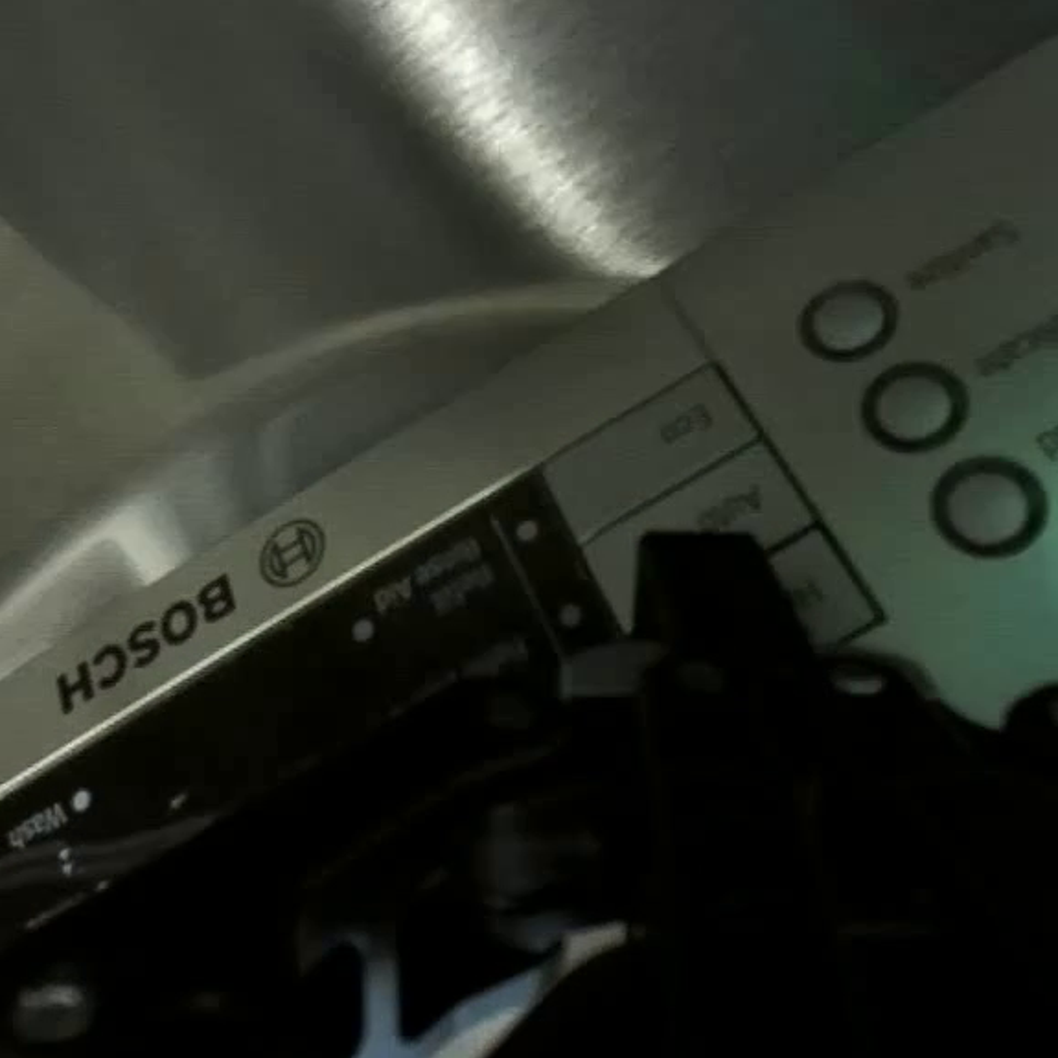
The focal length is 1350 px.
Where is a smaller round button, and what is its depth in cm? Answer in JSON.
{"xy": [919, 405], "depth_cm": 17.7}
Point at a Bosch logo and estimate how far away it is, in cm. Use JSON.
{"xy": [297, 543], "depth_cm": 20.8}
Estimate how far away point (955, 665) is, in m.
0.163
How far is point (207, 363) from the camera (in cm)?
26.9
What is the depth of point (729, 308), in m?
0.195
